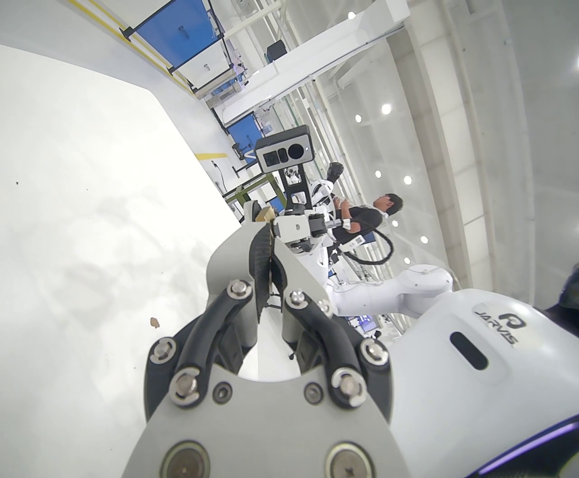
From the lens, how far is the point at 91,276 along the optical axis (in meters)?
0.202

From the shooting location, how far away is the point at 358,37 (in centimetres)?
319.8

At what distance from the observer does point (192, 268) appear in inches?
14.80

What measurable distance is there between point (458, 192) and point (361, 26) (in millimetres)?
3014

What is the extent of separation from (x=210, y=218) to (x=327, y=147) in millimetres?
5638

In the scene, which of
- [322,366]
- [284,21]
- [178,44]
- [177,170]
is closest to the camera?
[322,366]

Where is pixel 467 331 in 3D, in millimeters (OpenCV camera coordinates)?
(313, 144, 330)

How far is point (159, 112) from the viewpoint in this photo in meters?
0.569

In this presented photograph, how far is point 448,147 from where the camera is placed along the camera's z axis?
308.0 cm

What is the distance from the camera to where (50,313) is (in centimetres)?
15.4

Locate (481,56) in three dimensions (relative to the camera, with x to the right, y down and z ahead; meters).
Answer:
(2.525, -2.245, 2.301)

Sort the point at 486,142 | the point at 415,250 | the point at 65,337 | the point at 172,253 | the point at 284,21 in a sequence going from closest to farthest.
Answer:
the point at 65,337, the point at 172,253, the point at 486,142, the point at 284,21, the point at 415,250

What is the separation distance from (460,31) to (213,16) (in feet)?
11.038

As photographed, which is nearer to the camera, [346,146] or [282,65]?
[282,65]

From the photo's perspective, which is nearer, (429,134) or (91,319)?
(91,319)

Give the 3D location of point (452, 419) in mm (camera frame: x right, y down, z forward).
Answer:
(253, 252, 279)

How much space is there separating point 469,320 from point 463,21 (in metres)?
3.936

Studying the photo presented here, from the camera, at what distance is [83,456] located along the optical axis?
0.127 meters

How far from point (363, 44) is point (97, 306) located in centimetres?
467.0

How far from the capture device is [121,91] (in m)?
0.428

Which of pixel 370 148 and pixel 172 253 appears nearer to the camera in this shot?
pixel 172 253

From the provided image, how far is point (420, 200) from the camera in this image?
441.9 centimetres

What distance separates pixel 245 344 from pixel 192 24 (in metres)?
4.270
